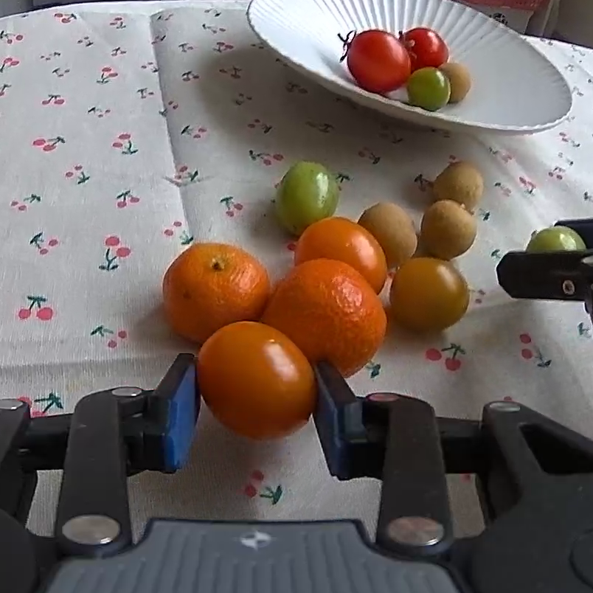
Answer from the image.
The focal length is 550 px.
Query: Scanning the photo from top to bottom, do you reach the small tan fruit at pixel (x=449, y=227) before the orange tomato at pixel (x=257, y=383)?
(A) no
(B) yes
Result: (B) yes
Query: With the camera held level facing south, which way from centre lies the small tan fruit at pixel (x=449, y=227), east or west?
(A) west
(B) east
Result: (A) west
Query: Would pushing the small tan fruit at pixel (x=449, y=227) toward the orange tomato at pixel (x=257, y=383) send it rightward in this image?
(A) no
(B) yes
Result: (A) no
